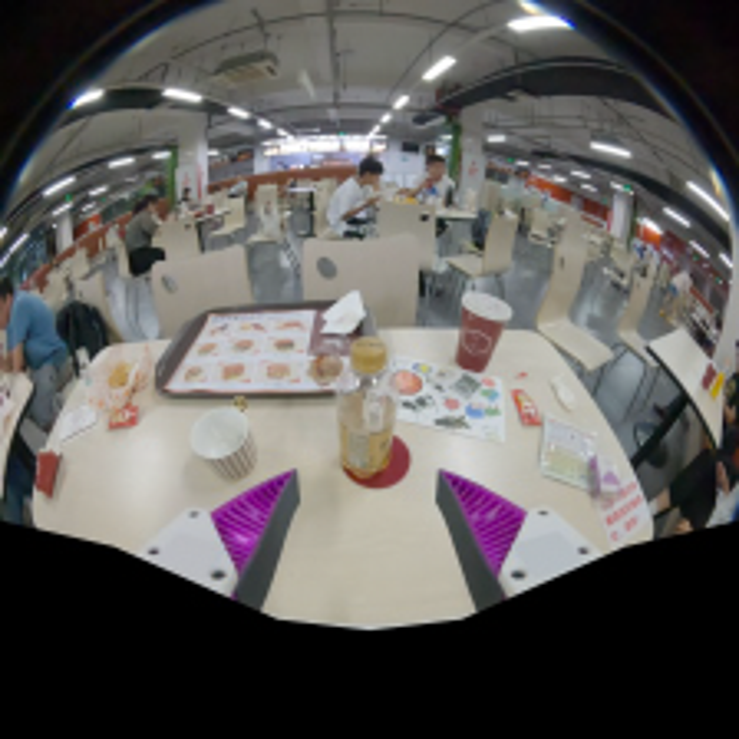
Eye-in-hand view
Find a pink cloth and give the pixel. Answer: I can't answer that: there isn't a pink cloth in the photo.
Please report how much more distance separates the camera from the spot at x=592, y=361 than from the spot at x=519, y=456. No need to be exact. Answer: Close to 66 cm.
